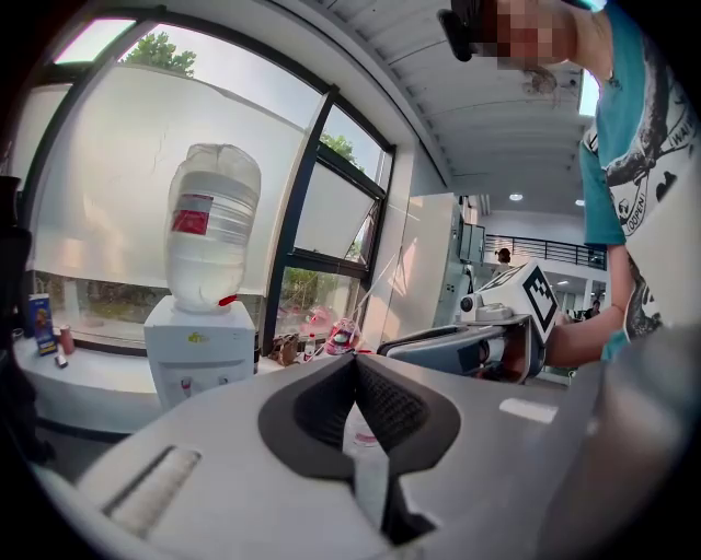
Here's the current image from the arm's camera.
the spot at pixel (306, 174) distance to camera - 97.1 centimeters.
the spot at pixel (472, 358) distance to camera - 10.2 centimeters.
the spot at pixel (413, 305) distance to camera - 130.6 centimeters.
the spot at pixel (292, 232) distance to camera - 98.8 centimeters.
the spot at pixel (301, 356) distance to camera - 106.5 centimeters.
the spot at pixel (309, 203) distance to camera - 112.6 centimeters.
